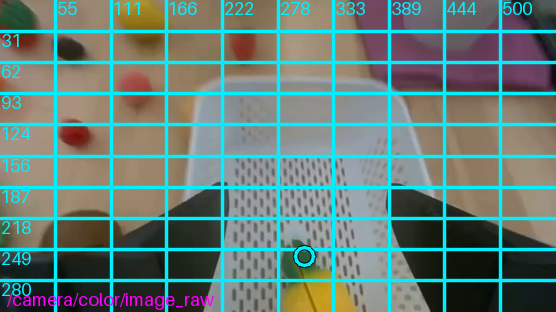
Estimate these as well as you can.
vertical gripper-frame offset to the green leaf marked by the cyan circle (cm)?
9.0 cm down
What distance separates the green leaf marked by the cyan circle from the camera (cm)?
Approx. 21.1 cm
